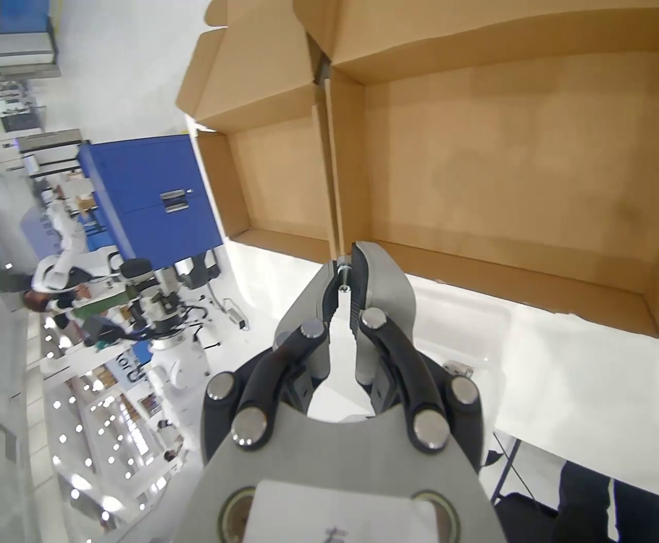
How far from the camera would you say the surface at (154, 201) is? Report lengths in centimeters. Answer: Estimated at 115.0 centimeters.
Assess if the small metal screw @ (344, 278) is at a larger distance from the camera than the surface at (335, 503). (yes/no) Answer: Yes
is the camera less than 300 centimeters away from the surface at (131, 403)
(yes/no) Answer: No
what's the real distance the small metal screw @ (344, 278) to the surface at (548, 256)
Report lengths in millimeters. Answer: 250 millimeters or so.
